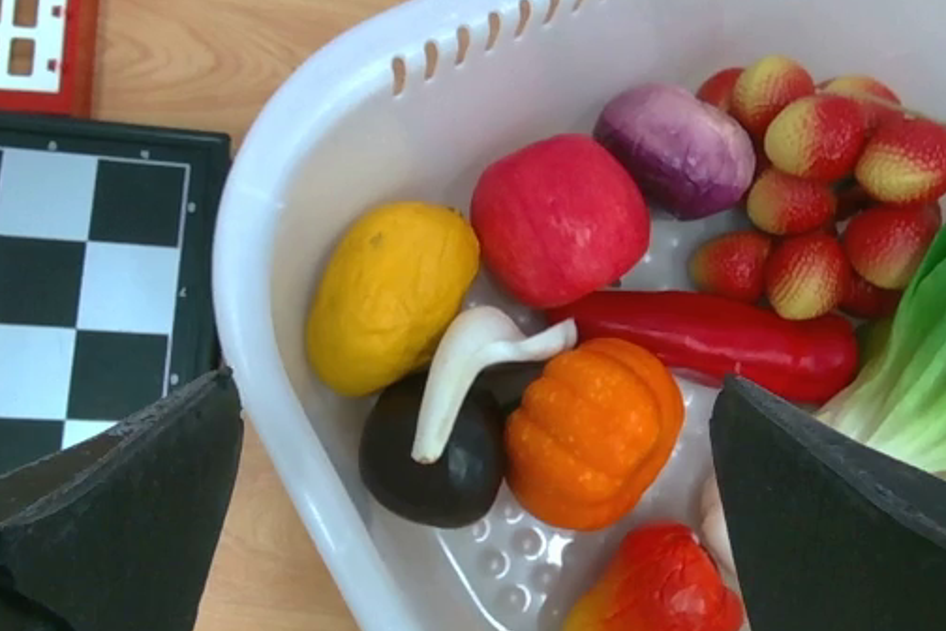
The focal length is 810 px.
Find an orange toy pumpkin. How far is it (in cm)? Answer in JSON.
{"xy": [599, 417], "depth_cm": 31.0}
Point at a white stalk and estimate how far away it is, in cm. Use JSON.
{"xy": [483, 338], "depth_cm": 32.0}
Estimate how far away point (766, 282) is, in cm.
37.0
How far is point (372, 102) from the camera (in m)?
0.249
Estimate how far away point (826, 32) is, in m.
0.358
